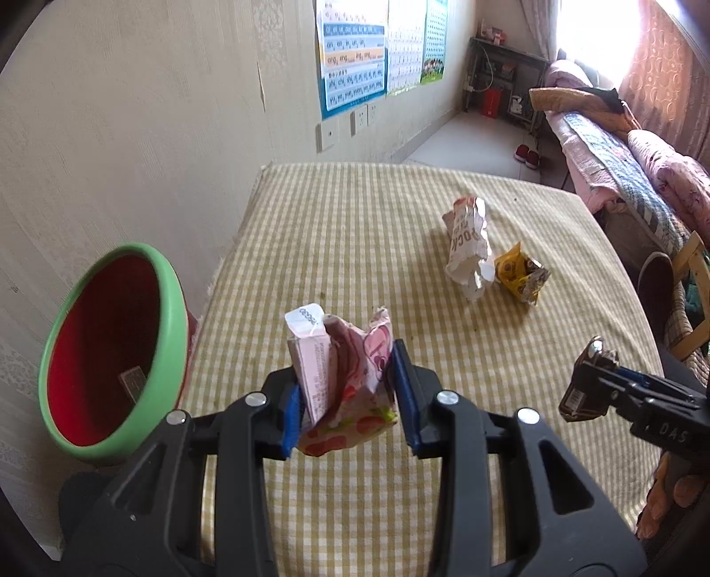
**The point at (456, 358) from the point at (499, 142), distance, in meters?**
1.945 metres

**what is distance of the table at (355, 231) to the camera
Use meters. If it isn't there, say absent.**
0.292 metres from the camera.

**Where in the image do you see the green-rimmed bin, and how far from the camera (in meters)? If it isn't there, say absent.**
(171, 311), 0.192 metres

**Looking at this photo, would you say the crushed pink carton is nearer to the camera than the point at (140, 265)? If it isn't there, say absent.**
yes

